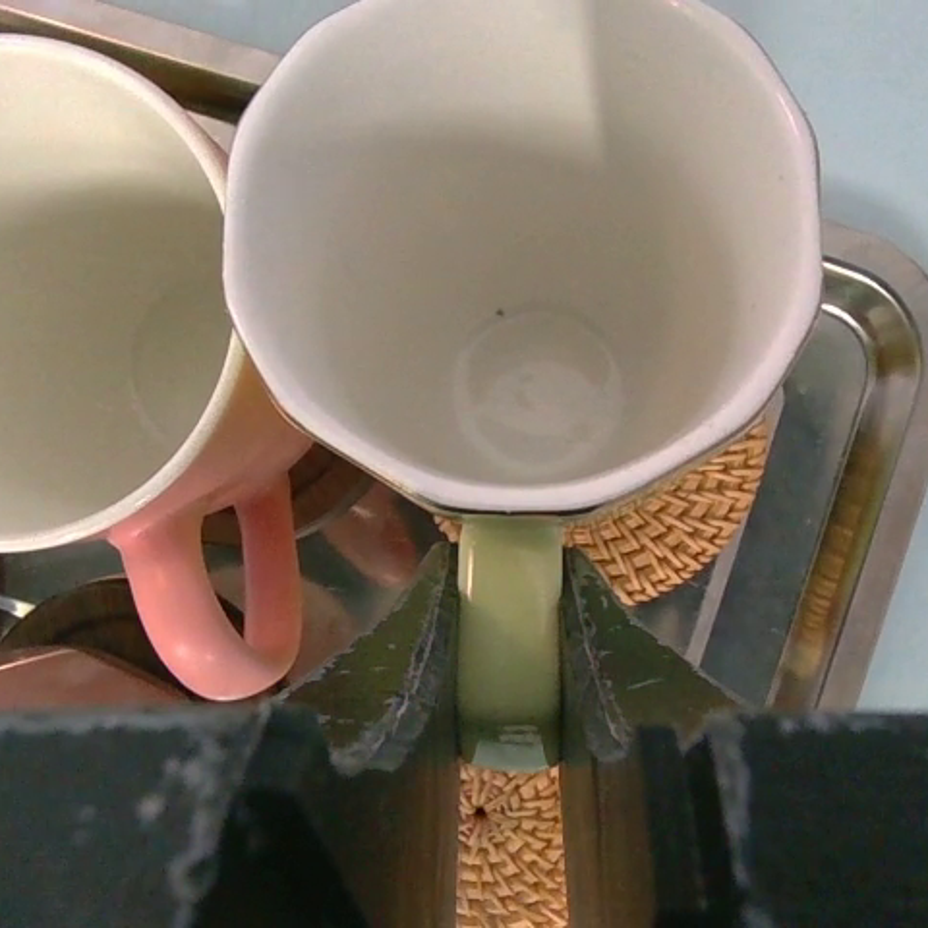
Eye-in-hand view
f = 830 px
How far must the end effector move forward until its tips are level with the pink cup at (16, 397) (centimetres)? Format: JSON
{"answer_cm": 3.7}
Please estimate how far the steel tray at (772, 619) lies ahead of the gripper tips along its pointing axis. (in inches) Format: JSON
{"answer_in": 1.3}
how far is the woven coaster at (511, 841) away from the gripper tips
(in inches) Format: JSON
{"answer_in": 4.2}
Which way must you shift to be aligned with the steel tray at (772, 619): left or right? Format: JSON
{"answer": "right"}
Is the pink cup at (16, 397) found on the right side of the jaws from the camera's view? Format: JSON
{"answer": false}
